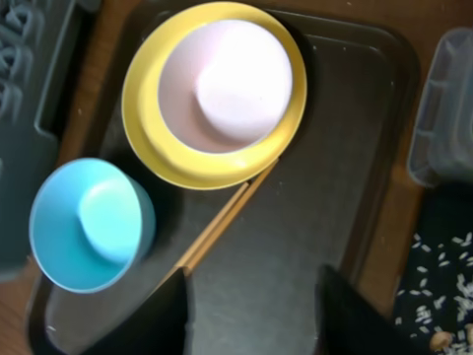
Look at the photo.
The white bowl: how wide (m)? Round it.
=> 0.12
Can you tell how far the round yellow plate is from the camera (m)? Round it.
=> 0.31
